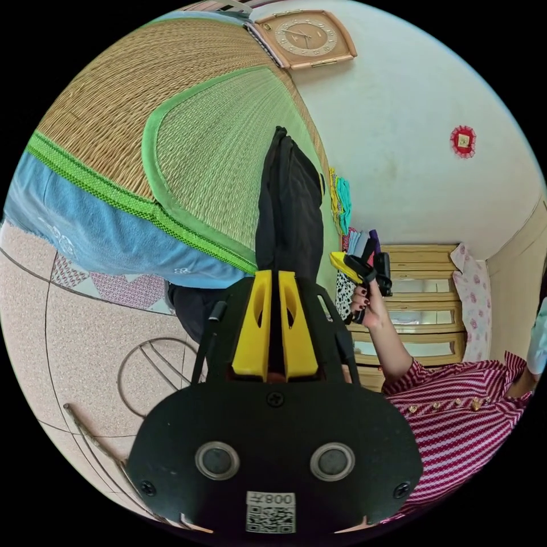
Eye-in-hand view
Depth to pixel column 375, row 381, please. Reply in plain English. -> Pixel column 375, row 381 is at a depth of 126.3 cm.
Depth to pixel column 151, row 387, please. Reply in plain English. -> Pixel column 151, row 387 is at a depth of 47.4 cm.
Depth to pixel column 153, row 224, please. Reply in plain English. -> Pixel column 153, row 224 is at a depth of 11.0 cm.
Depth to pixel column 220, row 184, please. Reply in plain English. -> Pixel column 220, row 184 is at a depth of 16.2 cm.
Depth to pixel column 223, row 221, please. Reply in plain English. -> Pixel column 223, row 221 is at a depth of 16.7 cm.
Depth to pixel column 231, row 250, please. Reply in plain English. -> Pixel column 231, row 250 is at a depth of 17.8 cm.
